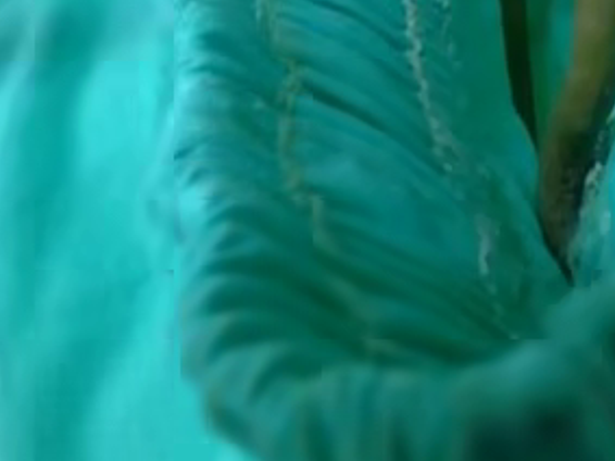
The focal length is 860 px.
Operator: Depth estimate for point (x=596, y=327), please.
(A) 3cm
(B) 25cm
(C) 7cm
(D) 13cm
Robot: (C)
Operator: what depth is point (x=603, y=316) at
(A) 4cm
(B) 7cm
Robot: (B)
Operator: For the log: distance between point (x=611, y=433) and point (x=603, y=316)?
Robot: 1cm.
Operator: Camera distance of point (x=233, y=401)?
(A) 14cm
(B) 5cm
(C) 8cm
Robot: (C)
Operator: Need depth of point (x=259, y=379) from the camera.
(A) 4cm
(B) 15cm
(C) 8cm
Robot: (C)
